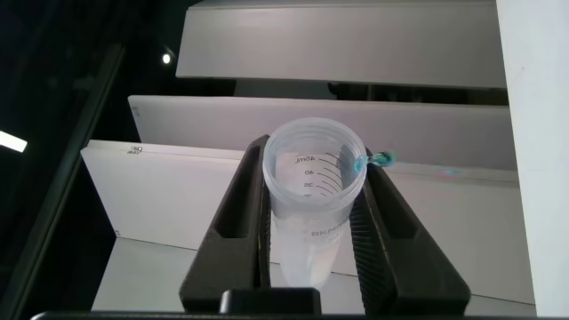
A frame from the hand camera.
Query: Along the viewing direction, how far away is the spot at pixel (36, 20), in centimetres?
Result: 219.5
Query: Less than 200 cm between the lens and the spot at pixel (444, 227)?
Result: yes
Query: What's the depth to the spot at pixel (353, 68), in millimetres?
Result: 1384
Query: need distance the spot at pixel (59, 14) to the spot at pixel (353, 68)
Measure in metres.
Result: 2.451
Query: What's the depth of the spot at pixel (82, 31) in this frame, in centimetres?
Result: 248.5
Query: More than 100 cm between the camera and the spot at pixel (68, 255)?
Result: yes
